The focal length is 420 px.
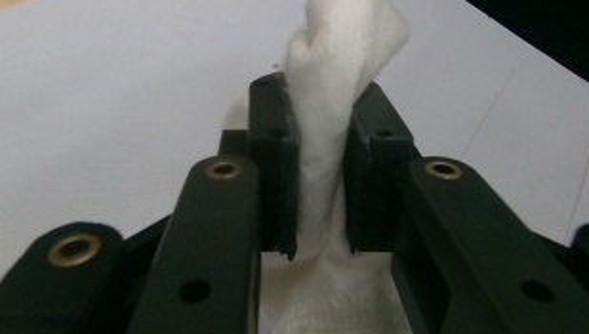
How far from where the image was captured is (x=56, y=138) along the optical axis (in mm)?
230

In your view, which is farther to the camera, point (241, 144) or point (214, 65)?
point (214, 65)

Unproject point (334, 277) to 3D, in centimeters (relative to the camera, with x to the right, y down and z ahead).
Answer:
(1.0, 2.7, 10.4)

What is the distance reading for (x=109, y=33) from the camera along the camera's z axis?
0.923 feet

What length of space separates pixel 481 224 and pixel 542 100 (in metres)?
0.387

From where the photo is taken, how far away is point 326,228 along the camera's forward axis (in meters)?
0.103

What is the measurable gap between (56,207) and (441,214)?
205mm

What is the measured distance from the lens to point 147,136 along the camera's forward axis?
24.9cm

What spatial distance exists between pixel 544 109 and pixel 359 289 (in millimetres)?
362

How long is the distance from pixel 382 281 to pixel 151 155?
0.179 metres

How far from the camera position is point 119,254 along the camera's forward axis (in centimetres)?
6.2

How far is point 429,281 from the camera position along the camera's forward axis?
79 mm

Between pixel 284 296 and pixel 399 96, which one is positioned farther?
pixel 399 96

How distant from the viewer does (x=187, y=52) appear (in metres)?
0.293

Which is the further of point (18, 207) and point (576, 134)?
point (576, 134)

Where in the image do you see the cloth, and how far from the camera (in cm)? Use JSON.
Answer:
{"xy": [336, 54], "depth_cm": 9.5}

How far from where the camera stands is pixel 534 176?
13.04 inches

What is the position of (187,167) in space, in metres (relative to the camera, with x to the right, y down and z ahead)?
(-0.064, 0.000, 0.246)
